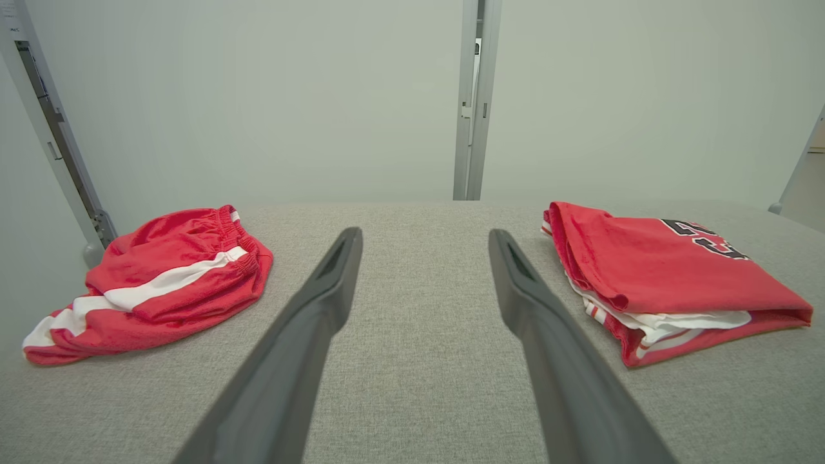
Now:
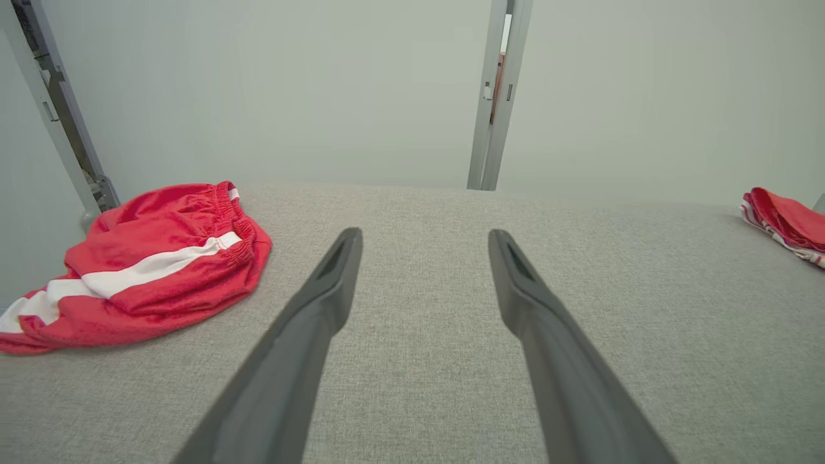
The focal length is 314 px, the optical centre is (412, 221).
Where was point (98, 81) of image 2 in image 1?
[97, 120]
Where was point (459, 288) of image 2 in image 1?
[443, 283]
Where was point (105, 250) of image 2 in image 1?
[123, 269]
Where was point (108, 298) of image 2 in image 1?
[130, 309]
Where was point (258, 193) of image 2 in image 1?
[257, 214]
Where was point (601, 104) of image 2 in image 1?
[569, 115]
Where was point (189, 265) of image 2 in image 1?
[202, 276]
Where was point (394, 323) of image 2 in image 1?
[387, 315]
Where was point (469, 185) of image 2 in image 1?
[455, 198]
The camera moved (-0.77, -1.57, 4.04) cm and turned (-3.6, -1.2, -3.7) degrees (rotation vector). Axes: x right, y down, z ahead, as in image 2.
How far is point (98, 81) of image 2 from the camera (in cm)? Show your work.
Same point in image 1: (97, 120)
Lens distortion: too large to triangulate
Estimated depth ≈ 71.4 cm
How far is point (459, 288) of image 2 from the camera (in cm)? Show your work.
Same point in image 1: (443, 283)
Lens distortion: small
With the camera's turn undone = (443, 283) rotated by (3.6, 1.2, 3.7) degrees = (446, 265)
Parallax in y = 265 − 288 = -23 px
Pixels from centre = 265 − 221 = 44 px
Depth = (focal length × move down − pixels from centre × move ahead) ÷ parallax = (314 × (-1.57) − 44 × 4.04) ÷ (-23) = (-492.98 − 177.76) ÷ (-23) = -670.74 ÷ (-23) = 29.2 cm
